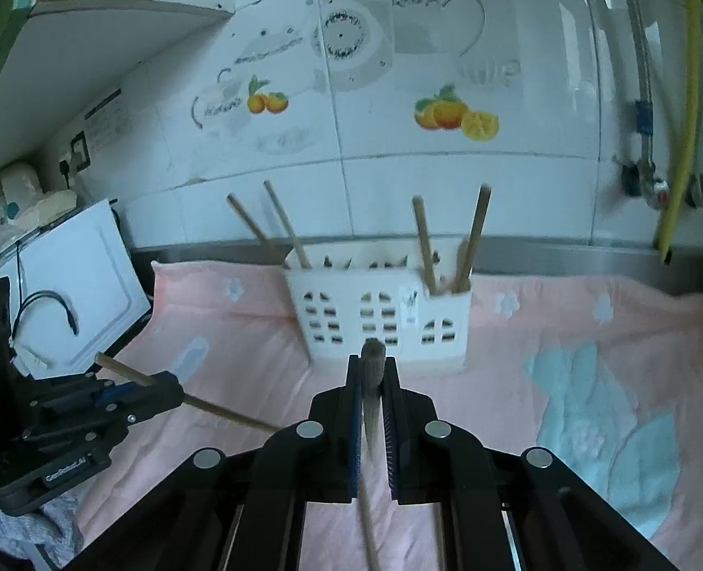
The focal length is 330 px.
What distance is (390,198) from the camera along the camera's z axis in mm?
415

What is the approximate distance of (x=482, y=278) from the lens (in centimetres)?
39.4

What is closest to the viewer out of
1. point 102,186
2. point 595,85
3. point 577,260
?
point 595,85

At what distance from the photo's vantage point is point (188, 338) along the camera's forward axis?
1.642 ft

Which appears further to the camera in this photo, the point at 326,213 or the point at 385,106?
the point at 326,213

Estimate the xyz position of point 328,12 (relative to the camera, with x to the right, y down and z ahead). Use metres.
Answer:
(-0.032, -0.332, 0.301)

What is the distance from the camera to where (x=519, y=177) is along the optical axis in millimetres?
348

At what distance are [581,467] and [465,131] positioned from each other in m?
0.382

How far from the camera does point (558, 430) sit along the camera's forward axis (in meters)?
0.261

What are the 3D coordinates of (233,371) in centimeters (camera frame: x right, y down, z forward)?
(-16.1, 11.6, 41.9)

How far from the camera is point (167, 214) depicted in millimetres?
547

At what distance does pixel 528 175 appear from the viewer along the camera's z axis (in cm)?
34.2

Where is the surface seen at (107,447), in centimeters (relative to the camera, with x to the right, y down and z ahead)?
(-12.8, 8.4, 12.1)

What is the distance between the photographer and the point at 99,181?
562 mm

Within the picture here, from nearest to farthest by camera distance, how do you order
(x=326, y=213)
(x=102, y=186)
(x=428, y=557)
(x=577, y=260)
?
(x=428, y=557)
(x=577, y=260)
(x=326, y=213)
(x=102, y=186)

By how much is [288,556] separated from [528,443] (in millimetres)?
303

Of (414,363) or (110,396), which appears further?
(414,363)

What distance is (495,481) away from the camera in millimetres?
63

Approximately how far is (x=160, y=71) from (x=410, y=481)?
611 millimetres

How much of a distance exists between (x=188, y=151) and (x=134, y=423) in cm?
45.3

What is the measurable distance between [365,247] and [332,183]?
117mm

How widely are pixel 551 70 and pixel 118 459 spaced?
0.693 meters

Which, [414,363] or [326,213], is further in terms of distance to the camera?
[326,213]
